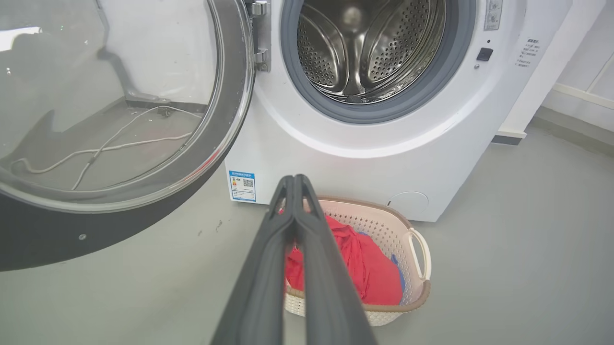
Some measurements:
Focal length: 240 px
**Question:** i need the depth for the surface at (565, 132)
a. 74.5cm
b. 214.4cm
c. 126.4cm
**Answer:** c

**Question:** What distance separates the surface at (525, 209) from the surface at (411, 299)?
a. 15.9cm
b. 145.3cm
c. 33.3cm
d. 69.6cm
**Answer:** d

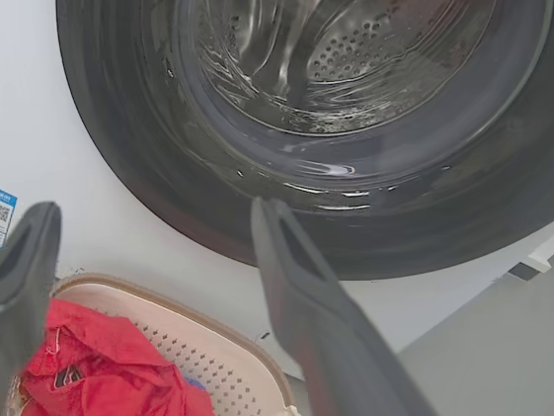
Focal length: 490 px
**Question:** i need the depth for the surface at (468, 339)
a. 507.9cm
b. 236.0cm
c. 109.6cm
d. 50.9cm
**Answer:** c

**Question:** What distance separates the surface at (214, 152) from the surface at (501, 18)?
a. 17.0cm
b. 43.7cm
c. 27.3cm
**Answer:** c

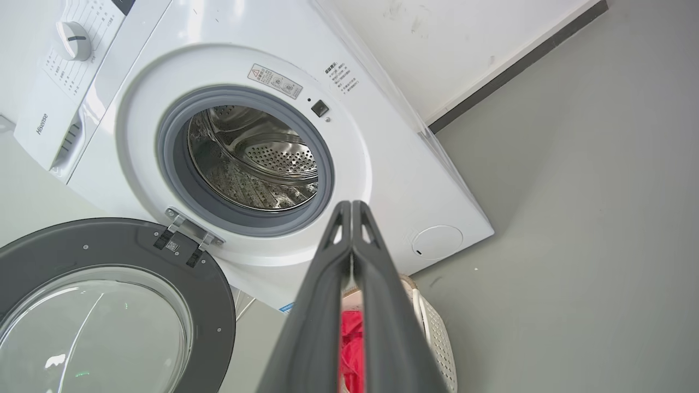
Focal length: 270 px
**Question:** i need the depth for the surface at (395, 110)
a. 89.4cm
b. 183.1cm
c. 375.2cm
d. 43.6cm
**Answer:** d

**Question:** What distance separates the surface at (138, 365) from the surface at (425, 223)?
a. 112.7cm
b. 62.3cm
**Answer:** b

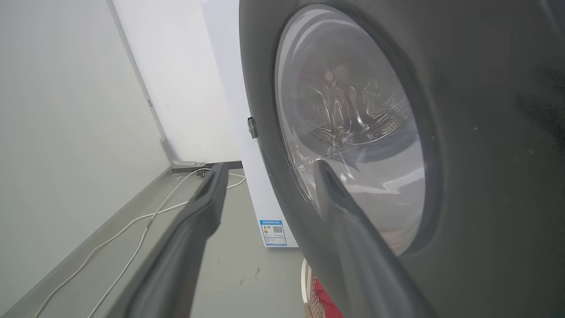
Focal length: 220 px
**Question:** i need the depth for the surface at (92, 176)
a. 185.4cm
b. 86.3cm
**Answer:** b

**Question:** What distance separates the surface at (44, 179) from the surface at (136, 180)?
a. 14.5cm
b. 23.5cm
c. 9.0cm
d. 38.0cm
**Answer:** d

